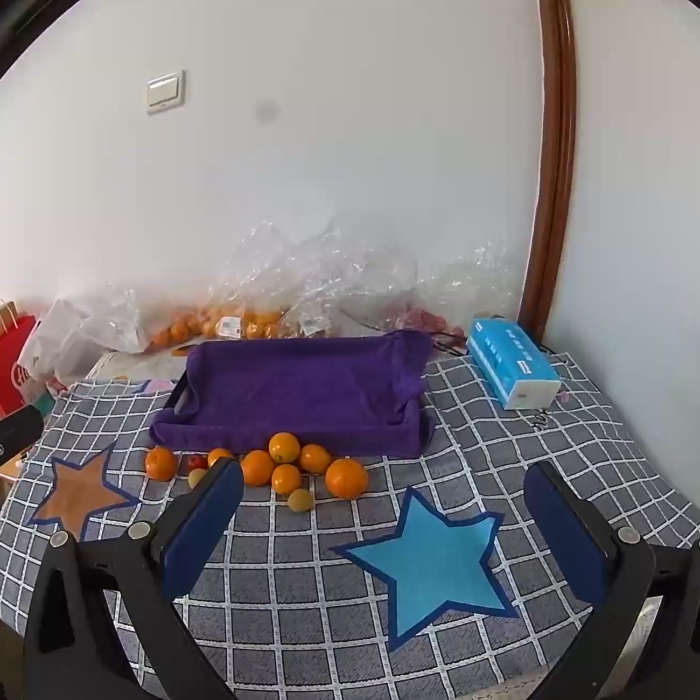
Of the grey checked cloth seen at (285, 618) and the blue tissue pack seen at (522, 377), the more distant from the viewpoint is the blue tissue pack.
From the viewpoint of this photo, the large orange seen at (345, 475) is 31.3 cm away.
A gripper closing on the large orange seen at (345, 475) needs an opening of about 4.3 cm.
